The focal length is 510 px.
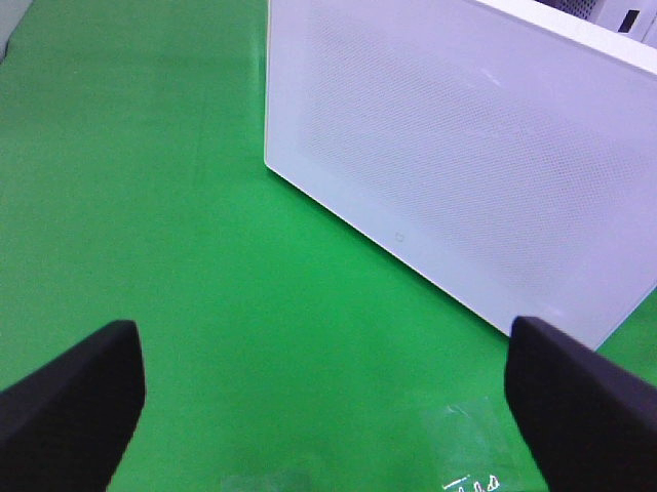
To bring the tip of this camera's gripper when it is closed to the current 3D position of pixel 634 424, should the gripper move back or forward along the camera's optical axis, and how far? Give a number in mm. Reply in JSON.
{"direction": "back", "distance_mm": 44}

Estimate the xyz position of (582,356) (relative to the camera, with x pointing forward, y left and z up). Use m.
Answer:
(0.098, -0.049, -0.026)

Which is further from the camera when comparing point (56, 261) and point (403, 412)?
point (56, 261)

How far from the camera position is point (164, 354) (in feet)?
1.313

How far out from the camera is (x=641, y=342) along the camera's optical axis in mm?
444

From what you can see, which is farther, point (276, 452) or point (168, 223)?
point (168, 223)

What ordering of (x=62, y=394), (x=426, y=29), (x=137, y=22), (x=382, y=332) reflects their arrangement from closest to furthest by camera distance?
1. (x=62, y=394)
2. (x=426, y=29)
3. (x=382, y=332)
4. (x=137, y=22)

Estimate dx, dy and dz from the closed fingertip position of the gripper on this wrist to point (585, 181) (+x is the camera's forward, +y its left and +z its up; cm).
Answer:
(15.4, -14.0, 5.4)

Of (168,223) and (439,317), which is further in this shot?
(168,223)

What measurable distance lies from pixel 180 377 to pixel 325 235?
0.615ft

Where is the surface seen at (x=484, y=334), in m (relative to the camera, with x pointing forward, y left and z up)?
(0.436, -0.135, -0.095)

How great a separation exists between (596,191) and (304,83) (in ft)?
0.787

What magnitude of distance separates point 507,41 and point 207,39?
54.8cm

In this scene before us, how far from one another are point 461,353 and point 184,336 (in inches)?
8.97

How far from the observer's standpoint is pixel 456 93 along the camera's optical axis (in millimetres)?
300

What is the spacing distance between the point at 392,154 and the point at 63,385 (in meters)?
0.299

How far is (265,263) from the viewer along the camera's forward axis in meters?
0.467

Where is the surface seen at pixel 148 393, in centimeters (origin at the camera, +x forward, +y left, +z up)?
(37.9, 13.2, -12.6)

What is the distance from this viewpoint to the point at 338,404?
0.384 metres

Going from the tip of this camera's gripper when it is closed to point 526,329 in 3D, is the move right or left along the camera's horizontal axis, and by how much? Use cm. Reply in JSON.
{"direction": "right", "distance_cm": 4.4}

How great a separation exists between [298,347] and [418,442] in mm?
115

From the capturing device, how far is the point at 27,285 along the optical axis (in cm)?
43.1

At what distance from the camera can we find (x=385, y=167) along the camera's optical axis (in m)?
0.373

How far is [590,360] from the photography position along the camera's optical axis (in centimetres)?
9.6

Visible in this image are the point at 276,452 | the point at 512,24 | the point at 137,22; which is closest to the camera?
the point at 512,24

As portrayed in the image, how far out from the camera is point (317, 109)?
1.365 ft

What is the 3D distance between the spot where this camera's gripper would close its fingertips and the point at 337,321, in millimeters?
316
